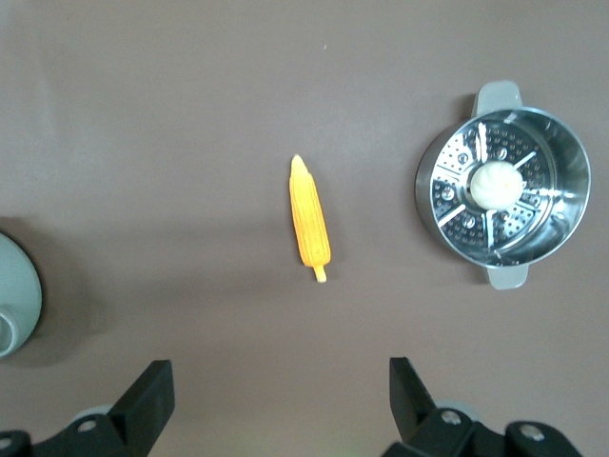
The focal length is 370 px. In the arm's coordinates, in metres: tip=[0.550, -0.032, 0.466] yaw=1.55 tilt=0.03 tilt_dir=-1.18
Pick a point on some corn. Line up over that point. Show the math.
Corn: pixel (309, 226)
Going straight down, the gripper lands at: (303, 233)
Error right in the picture ≈ 0.010 m
Error up in the picture ≈ 0.012 m
Picture right, in the arm's axes = (cos(yaw), sin(yaw)) = (cos(1.55), sin(1.55)) = (0.021, 1.000)
Picture up, in the arm's axes = (-sin(yaw), cos(yaw)) = (-1.000, 0.021)
Move = error right · picture right + error up · picture up = 0.010 · (0.021, 1.000) + 0.012 · (-1.000, 0.021) = (-0.012, 0.010) m
Target = tip + move = (0.550, -0.032) + (-0.012, 0.010) = (0.538, -0.022) m
Length of the move = √((-0.012)² + 0.010²) = 0.016 m
Already lined up (within 0.02 m)? 0.016 < 0.02, so yes
